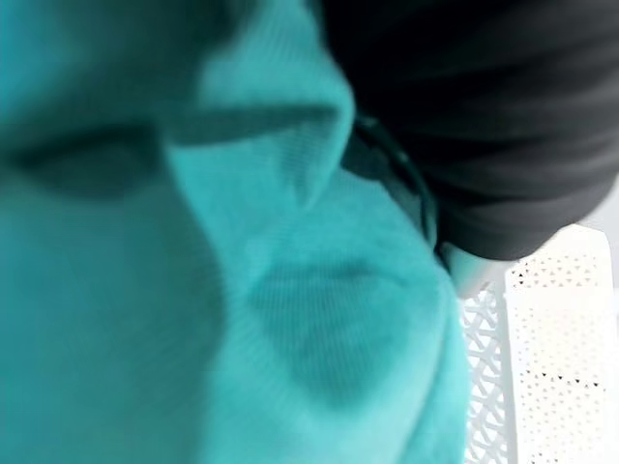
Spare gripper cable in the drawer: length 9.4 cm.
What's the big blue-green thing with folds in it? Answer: A piece of fabric
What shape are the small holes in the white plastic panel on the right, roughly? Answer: The small holes look roughly triangular.
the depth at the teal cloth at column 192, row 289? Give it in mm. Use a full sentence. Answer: The teal cloth at column 192, row 289 sits 51 mm from the camera.
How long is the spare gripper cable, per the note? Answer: The spare gripper cable is 9.4 cm long.
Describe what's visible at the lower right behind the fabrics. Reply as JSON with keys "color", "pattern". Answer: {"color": "white", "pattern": "perforated with small holes"}
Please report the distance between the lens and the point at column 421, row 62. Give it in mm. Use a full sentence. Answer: The estimated depth of the point at column 421, row 62 from the camera is 64 mm.
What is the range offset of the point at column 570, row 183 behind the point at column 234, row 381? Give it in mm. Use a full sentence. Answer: The range offset of the point at column 570, row 183 beyond the point at column 234, row 381 is 26 mm.
